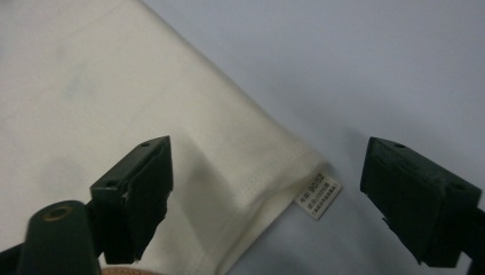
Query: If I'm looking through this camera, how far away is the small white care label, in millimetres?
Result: 109 mm
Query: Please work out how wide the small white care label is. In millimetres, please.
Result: 11 mm
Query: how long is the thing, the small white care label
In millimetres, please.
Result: 19 mm
